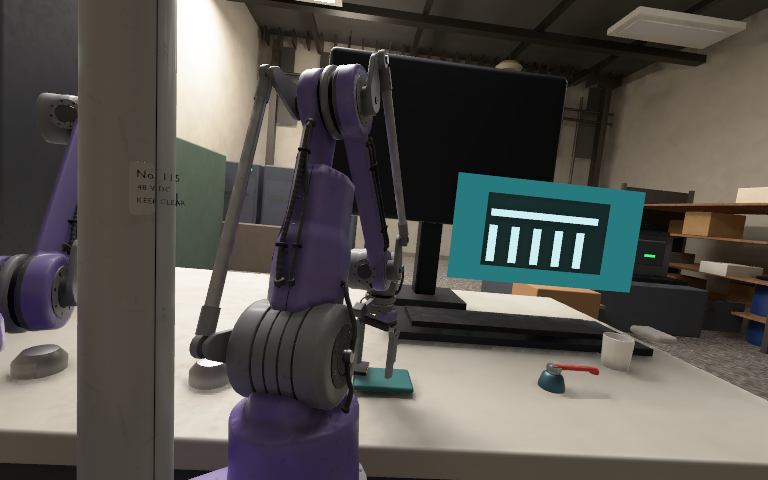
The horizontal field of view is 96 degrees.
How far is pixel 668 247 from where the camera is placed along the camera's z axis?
4598mm

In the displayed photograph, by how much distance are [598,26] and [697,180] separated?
363.8cm

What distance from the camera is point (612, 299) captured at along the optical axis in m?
4.160

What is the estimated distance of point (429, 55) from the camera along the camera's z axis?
8.538 m

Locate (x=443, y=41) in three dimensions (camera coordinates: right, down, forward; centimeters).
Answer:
(139.8, -466.4, 814.7)

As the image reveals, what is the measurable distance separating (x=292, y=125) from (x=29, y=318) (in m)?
9.175

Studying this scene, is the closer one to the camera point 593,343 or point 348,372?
point 348,372

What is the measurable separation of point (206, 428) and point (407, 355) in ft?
1.826

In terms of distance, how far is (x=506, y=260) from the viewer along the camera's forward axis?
153.8 centimetres

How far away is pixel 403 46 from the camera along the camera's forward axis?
8445 mm

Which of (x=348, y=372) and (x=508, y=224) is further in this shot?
(x=508, y=224)

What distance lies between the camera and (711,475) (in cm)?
66.8

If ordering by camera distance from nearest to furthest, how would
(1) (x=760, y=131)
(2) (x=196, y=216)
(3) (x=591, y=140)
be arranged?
(2) (x=196, y=216) < (1) (x=760, y=131) < (3) (x=591, y=140)

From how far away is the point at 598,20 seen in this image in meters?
6.740

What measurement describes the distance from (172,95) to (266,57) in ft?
32.645

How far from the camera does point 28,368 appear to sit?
0.712 meters

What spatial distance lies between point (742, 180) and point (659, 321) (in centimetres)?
397.7

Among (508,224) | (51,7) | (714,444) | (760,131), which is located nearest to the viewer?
(714,444)

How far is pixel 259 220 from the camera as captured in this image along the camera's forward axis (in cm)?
607.7

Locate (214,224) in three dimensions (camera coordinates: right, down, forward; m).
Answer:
(-2.540, -0.232, 5.196)

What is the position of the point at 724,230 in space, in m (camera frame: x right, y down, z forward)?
(4.871, -0.136, 4.960)

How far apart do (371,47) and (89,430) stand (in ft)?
32.661

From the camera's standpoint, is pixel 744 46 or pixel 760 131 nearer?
pixel 760 131
